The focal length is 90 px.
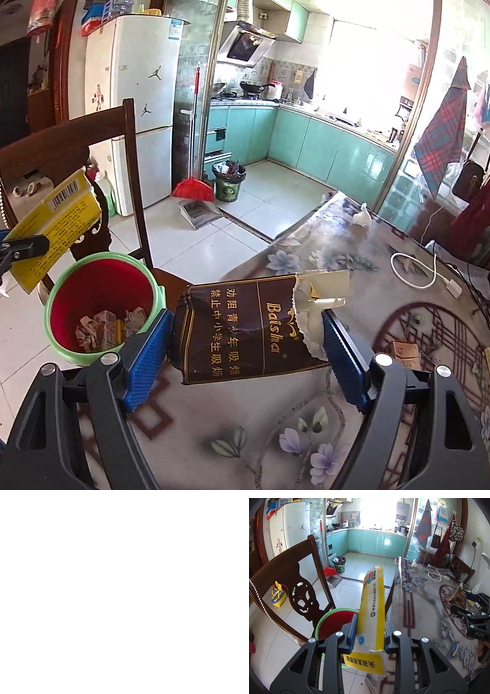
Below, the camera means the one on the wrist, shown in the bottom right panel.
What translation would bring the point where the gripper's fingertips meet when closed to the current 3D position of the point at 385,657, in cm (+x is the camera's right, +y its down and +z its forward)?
(4.5, 14.0, 7.3)

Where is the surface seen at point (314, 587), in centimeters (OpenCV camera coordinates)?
(-95.8, -8.5, 141.7)

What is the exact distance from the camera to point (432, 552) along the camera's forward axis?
93.0 centimetres

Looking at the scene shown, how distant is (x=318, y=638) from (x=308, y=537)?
481mm

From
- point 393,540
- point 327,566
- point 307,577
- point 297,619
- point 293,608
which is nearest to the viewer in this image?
point 293,608

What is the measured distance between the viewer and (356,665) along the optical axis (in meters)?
0.075

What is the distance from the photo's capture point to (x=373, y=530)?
2111 mm

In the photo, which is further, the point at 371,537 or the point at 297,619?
the point at 371,537

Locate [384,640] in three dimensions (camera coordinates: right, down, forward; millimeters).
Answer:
(14, 41, 72)

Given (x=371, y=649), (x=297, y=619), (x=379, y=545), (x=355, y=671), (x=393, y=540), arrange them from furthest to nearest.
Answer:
(x=379, y=545)
(x=393, y=540)
(x=297, y=619)
(x=355, y=671)
(x=371, y=649)

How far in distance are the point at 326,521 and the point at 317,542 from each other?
4.481 feet

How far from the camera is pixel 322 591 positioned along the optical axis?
1.362 metres

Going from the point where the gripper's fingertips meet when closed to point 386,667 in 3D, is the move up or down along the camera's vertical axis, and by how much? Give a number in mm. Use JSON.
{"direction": "down", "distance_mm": 158}

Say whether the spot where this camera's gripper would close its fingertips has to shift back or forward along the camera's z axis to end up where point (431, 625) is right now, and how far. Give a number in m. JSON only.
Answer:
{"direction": "forward", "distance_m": 0.135}

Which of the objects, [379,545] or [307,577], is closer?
[307,577]

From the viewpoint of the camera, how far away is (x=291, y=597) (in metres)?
0.294

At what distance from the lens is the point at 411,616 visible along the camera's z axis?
0.959 ft

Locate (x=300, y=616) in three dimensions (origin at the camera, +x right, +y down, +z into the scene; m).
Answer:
(-0.938, 0.333, 0.992)

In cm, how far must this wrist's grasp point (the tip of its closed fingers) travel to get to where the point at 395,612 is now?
21.2

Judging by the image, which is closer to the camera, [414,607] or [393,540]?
[414,607]

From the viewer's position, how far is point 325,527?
1040 millimetres

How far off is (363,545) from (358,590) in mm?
1675

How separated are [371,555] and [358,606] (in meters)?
1.918

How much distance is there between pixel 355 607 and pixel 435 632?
3.506ft

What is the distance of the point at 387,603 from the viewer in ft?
3.300

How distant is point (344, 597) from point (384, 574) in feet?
3.192

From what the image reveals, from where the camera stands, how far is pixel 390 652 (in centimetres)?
6.2
